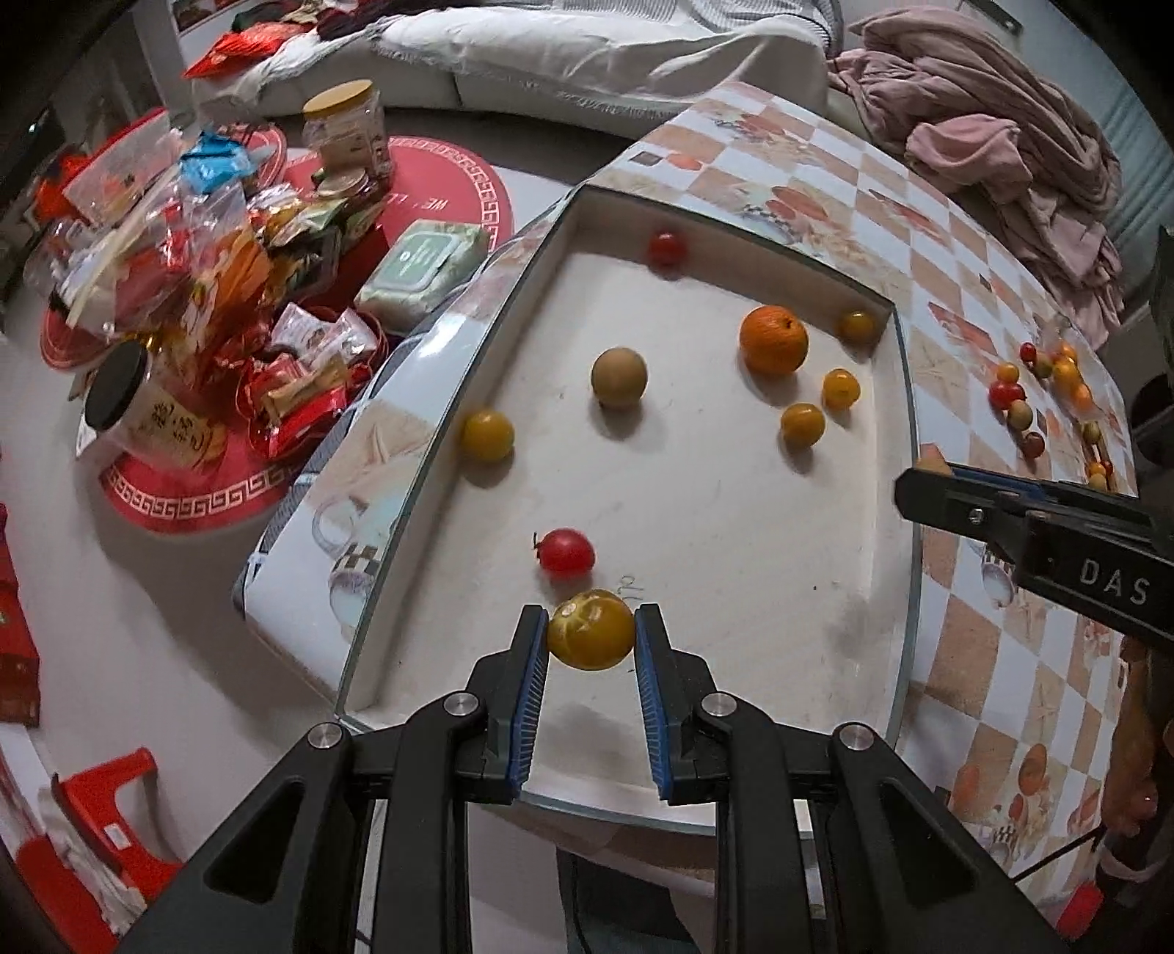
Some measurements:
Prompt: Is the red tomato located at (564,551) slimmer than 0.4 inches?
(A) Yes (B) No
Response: B

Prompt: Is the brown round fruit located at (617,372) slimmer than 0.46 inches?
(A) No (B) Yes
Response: A

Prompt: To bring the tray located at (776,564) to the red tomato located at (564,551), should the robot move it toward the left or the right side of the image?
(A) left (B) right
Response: A

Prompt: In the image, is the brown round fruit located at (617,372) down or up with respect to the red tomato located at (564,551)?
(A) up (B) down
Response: A

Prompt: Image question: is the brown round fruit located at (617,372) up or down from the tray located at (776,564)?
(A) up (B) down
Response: A

